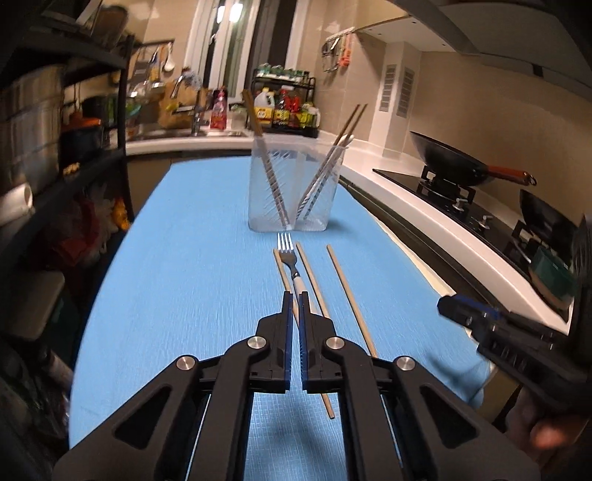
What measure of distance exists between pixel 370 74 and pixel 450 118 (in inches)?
19.36

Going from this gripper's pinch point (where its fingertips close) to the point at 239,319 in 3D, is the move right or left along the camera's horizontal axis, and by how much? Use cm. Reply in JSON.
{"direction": "left", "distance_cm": 5.9}

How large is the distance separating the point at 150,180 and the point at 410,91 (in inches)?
54.17

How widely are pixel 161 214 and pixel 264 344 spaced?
39.9cm

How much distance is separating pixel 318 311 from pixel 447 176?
0.617 meters

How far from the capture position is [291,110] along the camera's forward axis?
4.118 feet

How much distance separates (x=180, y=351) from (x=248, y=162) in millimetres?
670

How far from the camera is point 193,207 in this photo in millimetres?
414

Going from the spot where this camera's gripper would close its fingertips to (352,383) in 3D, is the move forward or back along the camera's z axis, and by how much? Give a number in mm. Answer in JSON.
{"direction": "back", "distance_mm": 73}

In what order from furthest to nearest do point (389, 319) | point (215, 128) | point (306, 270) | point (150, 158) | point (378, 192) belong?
point (215, 128) > point (150, 158) > point (378, 192) > point (306, 270) > point (389, 319)

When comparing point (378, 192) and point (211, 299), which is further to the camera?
point (378, 192)

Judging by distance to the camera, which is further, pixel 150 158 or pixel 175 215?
pixel 150 158

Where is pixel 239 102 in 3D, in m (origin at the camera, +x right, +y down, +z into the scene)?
(-0.382, -0.925, 1.286)

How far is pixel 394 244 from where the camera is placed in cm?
40.5

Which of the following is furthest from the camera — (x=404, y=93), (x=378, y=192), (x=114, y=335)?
(x=404, y=93)

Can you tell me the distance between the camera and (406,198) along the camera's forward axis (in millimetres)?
497

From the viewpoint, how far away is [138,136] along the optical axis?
3.371ft

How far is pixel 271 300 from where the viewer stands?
0.827 ft

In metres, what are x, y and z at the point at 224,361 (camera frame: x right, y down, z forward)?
(-0.024, 0.040, 0.066)

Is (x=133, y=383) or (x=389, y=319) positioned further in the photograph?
(x=389, y=319)

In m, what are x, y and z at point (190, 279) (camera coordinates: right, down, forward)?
(-0.130, 0.047, 0.255)

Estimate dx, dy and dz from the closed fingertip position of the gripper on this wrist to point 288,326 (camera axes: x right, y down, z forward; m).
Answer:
(-0.003, 0.001, -0.038)

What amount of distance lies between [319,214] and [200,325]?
0.271 m

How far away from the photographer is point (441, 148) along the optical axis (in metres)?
0.505

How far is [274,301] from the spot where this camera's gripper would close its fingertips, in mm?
127

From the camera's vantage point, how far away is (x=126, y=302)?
0.200 meters

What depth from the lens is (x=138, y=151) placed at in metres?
0.726
